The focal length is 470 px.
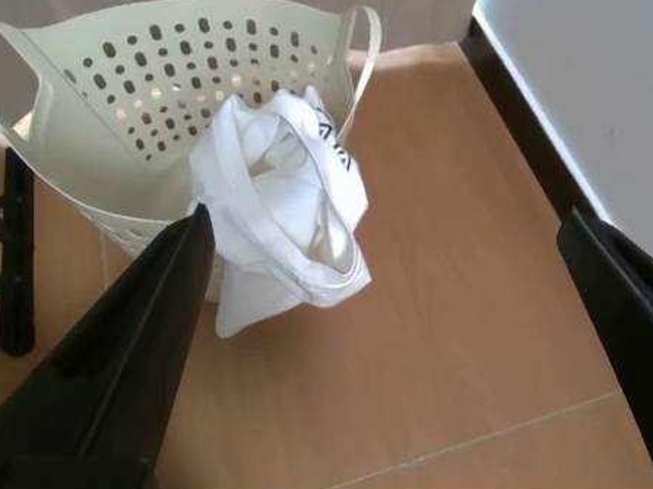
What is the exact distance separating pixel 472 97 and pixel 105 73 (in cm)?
69.4

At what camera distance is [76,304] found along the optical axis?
77.4 centimetres

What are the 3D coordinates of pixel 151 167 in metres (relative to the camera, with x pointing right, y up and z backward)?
(-0.297, 0.132, -0.827)

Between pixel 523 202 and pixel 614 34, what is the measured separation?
30.6 centimetres

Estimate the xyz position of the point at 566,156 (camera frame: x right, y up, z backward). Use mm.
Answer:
(420, 154, -812)

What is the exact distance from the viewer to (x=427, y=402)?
686 mm

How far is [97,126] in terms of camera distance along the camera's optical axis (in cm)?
71.4

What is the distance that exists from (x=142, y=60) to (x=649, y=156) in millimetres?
738

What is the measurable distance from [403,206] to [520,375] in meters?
0.34

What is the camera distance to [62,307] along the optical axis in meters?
0.78

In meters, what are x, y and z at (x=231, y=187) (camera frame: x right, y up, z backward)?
(-0.092, 0.056, -0.472)

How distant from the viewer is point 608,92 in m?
0.69

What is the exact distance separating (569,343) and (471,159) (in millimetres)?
382

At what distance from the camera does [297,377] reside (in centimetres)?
70.8

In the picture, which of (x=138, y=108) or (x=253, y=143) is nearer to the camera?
(x=253, y=143)

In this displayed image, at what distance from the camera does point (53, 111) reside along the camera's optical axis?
2.094 feet

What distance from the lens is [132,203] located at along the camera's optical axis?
0.80 m

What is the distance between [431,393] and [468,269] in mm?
220

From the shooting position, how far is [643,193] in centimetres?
66.4

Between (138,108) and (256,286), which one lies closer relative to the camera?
(256,286)

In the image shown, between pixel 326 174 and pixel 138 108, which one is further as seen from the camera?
pixel 138 108
